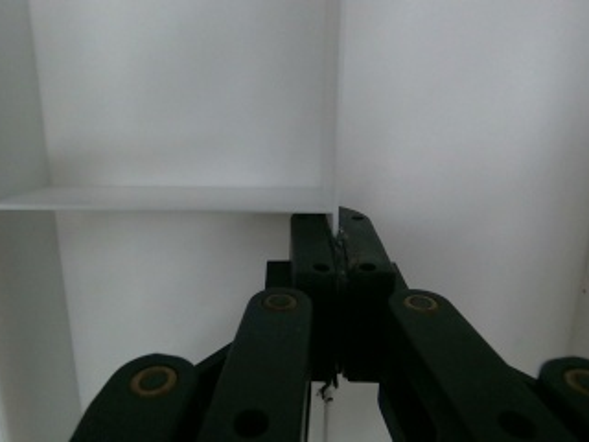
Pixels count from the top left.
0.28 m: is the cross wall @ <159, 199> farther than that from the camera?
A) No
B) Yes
A)

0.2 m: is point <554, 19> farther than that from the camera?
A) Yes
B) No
B)

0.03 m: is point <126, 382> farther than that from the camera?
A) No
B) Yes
B)

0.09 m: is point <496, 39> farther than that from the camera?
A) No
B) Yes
B)

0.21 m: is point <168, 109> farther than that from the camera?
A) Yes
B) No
B)

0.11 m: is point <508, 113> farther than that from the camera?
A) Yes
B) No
A)

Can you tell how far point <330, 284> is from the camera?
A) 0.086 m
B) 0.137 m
A)

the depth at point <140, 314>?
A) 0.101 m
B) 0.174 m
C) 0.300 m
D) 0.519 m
B)

